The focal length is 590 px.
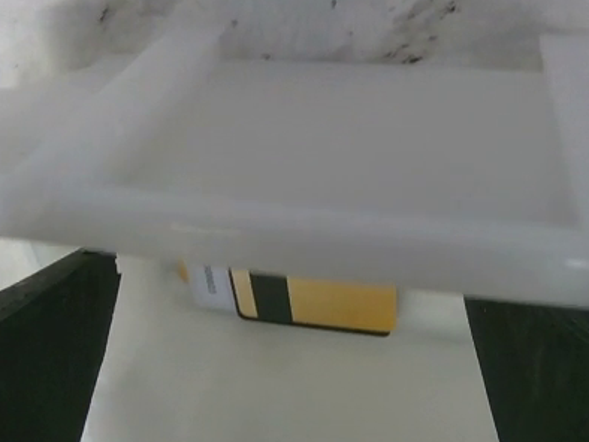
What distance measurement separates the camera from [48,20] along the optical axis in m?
0.162

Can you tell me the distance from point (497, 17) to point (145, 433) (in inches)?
6.01

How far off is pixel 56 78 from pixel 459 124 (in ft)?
0.386

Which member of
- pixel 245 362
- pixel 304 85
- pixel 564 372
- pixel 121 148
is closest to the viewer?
pixel 564 372

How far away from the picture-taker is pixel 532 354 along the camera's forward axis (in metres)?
0.104

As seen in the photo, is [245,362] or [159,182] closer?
[159,182]

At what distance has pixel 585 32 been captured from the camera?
0.131 meters

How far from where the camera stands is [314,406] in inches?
7.21

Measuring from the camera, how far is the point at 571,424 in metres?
0.089

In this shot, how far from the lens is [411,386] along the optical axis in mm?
186

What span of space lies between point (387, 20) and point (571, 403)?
0.094 meters

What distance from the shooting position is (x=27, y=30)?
0.166m

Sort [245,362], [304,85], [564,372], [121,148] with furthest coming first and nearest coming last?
[245,362] → [304,85] → [121,148] → [564,372]

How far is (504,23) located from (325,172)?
0.212ft

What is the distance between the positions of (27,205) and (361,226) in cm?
5.7

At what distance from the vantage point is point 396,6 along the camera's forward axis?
0.451ft

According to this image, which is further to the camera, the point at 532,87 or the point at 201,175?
the point at 532,87

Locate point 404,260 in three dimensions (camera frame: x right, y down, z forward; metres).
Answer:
(0.017, 0.006, 0.088)

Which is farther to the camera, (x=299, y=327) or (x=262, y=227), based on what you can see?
(x=299, y=327)

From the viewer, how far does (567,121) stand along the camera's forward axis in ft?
0.346

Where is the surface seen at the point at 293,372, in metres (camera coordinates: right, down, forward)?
(0.000, 0.048, 0.192)

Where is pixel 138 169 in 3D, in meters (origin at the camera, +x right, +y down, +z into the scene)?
(-0.029, -0.010, 0.110)
